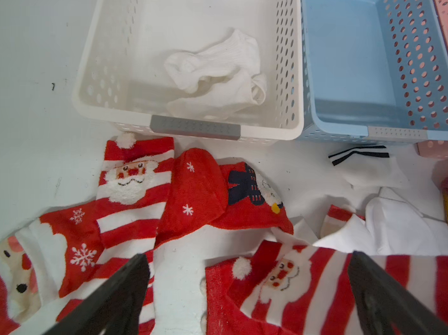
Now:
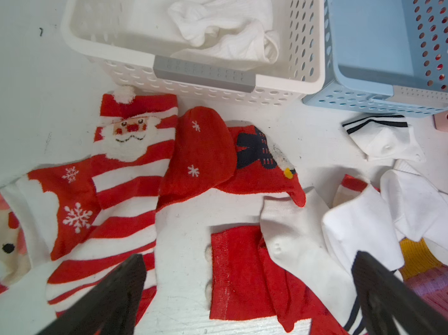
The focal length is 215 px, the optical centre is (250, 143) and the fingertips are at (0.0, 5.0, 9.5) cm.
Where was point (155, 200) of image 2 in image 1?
[152, 240]
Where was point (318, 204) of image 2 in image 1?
[306, 234]
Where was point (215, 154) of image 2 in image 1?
[207, 193]
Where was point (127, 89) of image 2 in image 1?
[128, 136]
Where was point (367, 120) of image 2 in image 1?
[351, 151]
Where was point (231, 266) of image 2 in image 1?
[224, 298]
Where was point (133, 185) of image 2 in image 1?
[133, 227]
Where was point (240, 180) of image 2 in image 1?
[231, 216]
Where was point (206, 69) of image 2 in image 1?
[197, 125]
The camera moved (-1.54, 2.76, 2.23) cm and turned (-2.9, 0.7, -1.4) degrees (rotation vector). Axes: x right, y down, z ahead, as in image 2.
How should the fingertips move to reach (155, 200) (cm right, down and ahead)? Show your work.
Same point in image 1: (152, 240)
Lens distortion: small, but non-square pixels can throw off triangulation
Depth ≈ 17.4 cm
Right of the camera ≈ -7.7 cm
Down from the camera ≈ 4.4 cm
From the fingertips = (right, down, depth) - fingertips = (-7.7, 4.4, 17.4) - (0.0, 5.0, 9.5) = (-7.7, -0.6, 7.9) cm
Would closing now pinch that exact spot? no
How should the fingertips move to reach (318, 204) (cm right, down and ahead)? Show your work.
Same point in image 1: (306, 234)
Lens distortion: small
Without the rotation = (306, 234) rotated by (2.9, -0.7, 1.4) degrees = (300, 222)
Shift in x = 300 - 318 = -18 px
Pixels from centre = 300 - 250 = 50 px
Depth = (focal length * move right - pixels from centre * move ahead) / shift = (215 * (-1.54) - 50 * 2.23) / (-18) = (-331.1 - 111.5) / (-18) = -442.6 / (-18) = 24.6 cm
Right of the camera ≈ 7.8 cm
Down from the camera ≈ 6.6 cm
From the fingertips = (right, down, depth) - fingertips = (7.8, 6.6, 24.6) - (0.0, 5.0, 9.5) = (7.8, 1.6, 15.1) cm
Would closing now pinch that exact spot? no
